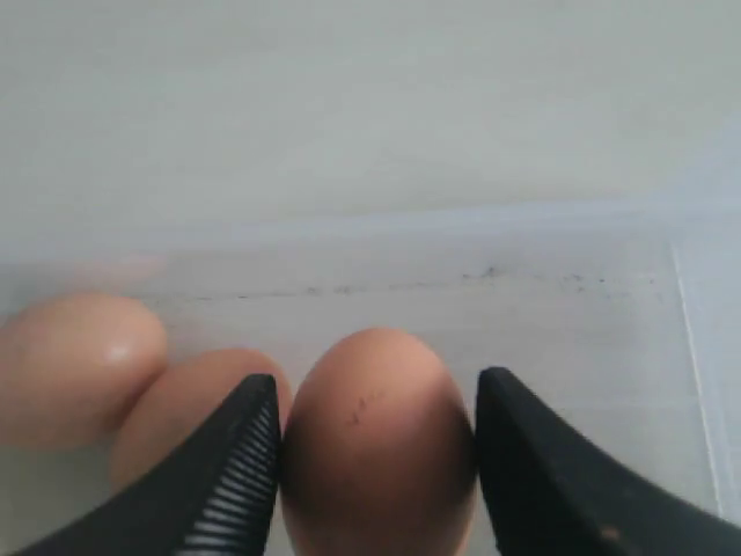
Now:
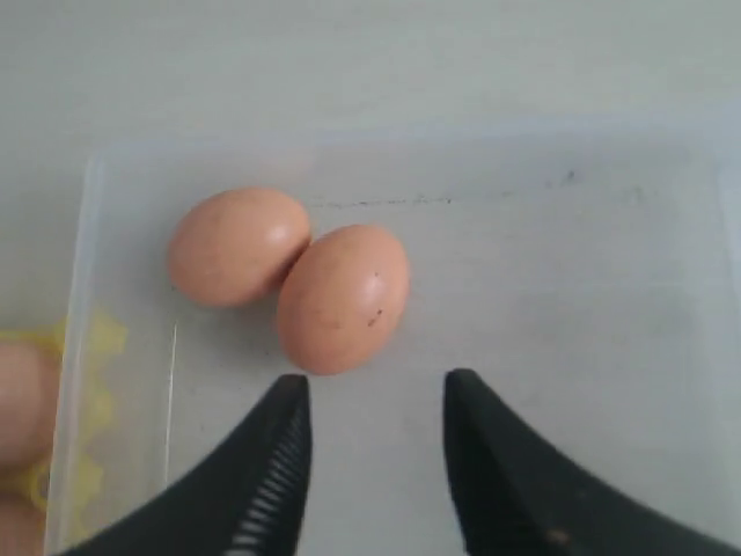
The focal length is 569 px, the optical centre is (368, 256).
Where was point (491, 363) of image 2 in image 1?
hidden
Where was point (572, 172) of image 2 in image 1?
[512, 255]
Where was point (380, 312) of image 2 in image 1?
hidden
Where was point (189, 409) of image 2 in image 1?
out of view
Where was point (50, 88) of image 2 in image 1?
out of view
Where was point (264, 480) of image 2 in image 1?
on the gripper
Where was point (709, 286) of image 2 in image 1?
[681, 402]
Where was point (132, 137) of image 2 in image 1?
out of view
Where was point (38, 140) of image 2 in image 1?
out of view
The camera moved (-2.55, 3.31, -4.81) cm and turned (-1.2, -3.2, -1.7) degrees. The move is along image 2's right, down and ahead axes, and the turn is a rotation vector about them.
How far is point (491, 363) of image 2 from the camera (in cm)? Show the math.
Same point in image 1: hidden, so can't triangulate
Depth by eye ≈ 22.7 cm
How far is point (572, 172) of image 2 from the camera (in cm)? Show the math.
Same point in image 1: (512, 255)
Lens distortion: small
Without the rotation = (512, 255) rotated by (1.2, 3.2, 1.7) degrees = (547, 248)
Disparity in y = 248 - 172 = 76 px
Pixels from centre = 248 - 256 = -8 px
Depth = (focal length * move down - pixels from centre * move ahead) / disparity = (569 * 3.31 - (-8) * (-4.81)) / 76 = (1883.39 - 38.48) / 76 = 1844.91 / 76 = 24.3 cm
